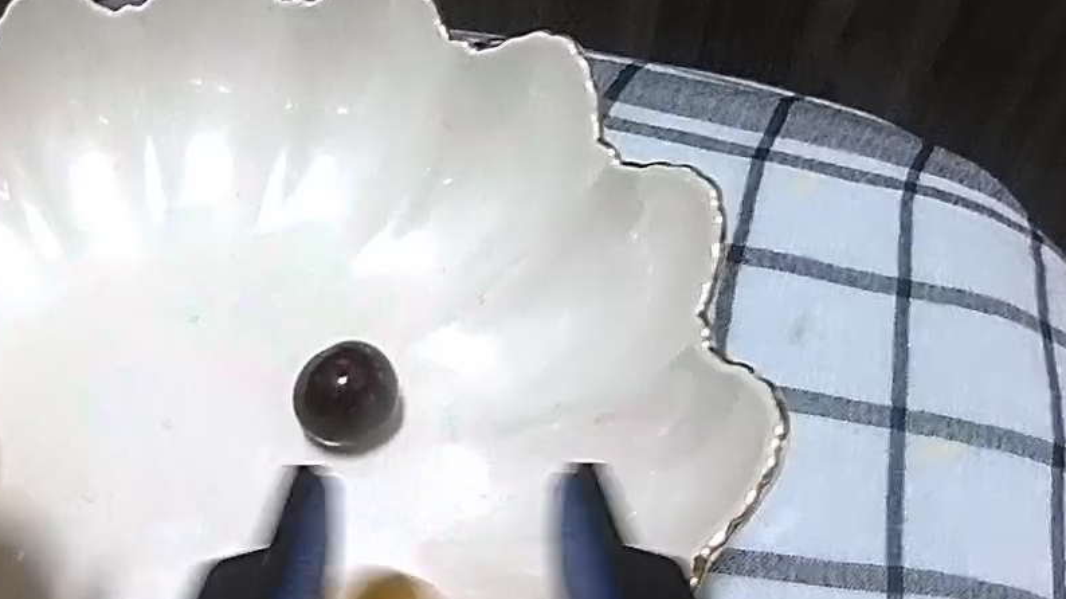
Would you mind estimating how wide the dark grape at pixel (349, 398) is? No need to be exact.
~3cm
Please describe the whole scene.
A shiny white bowl with a scalloped, gold-coloured rim holds a small dark round object that looks like a grape. The tips of a black and blue gripper reach in from the bottom, with part of a yellowish object between them. To the right is a pale blue and white checked cloth, with a dark surface beyond it.
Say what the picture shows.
The picture shows a gripper over a white scalloped bowl with a small dark round item in it, next to a checked cloth.
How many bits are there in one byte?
Eight bits
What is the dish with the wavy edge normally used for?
It is normally used for holding or serving food.
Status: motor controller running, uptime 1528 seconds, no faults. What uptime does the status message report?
The reported uptime is 1528 seconds.
